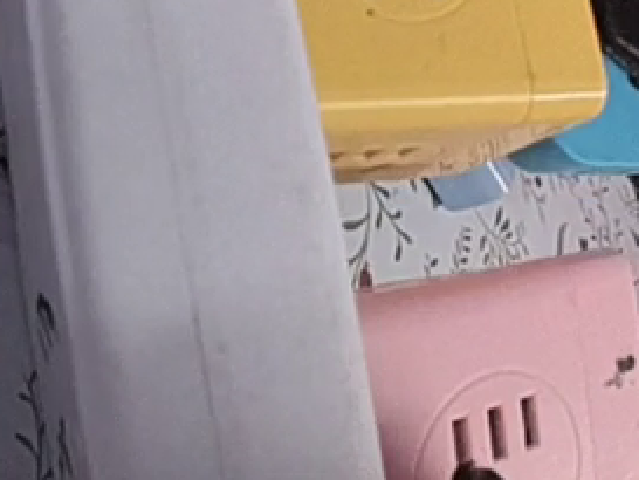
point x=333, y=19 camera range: 0.11 meters.
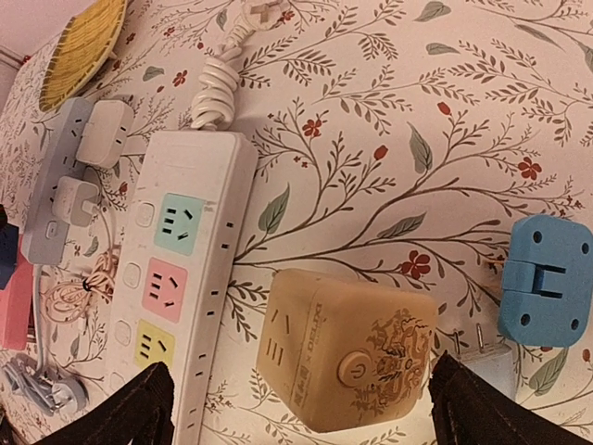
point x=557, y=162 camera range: 0.14 meters.
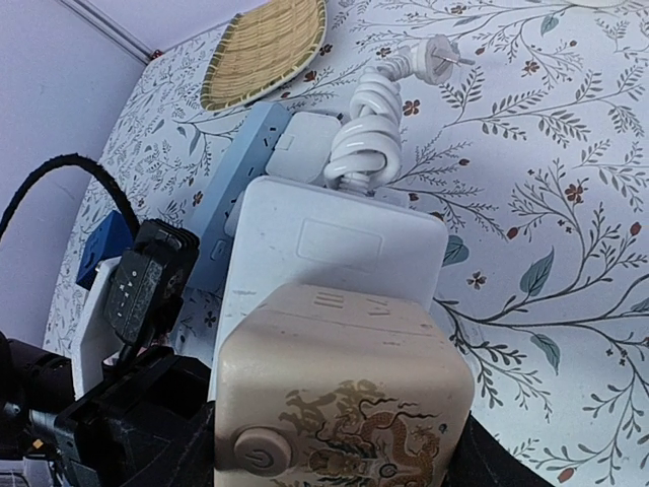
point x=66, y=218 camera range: 0.58 meters.
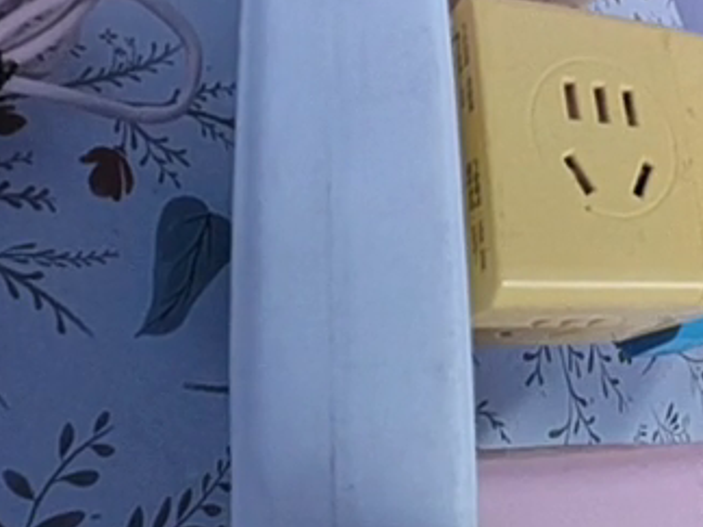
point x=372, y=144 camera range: 0.09 meters.
